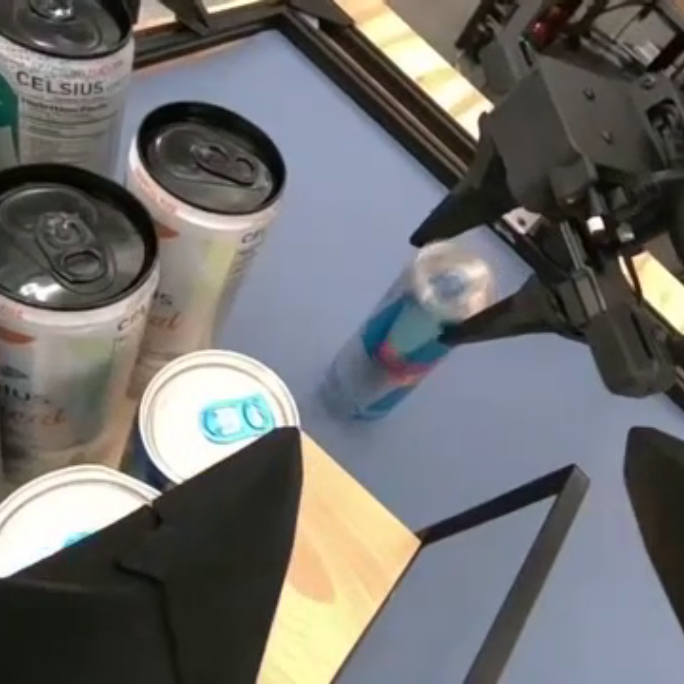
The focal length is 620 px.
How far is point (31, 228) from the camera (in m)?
0.18
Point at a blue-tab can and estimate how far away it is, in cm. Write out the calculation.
Position in the image: (223, 418)
Opposite edges: (129, 445), (274, 374)
Size in pixels = √((274 − 129)² + (445 − 374)²) = 161 px
Actual size ≈ 5.3 cm
Depth = focal length × actual size ÷ size in pixels = 620 × 5.3 ÷ 161 = 20.4 cm
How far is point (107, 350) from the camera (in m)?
0.20
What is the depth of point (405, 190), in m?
0.59
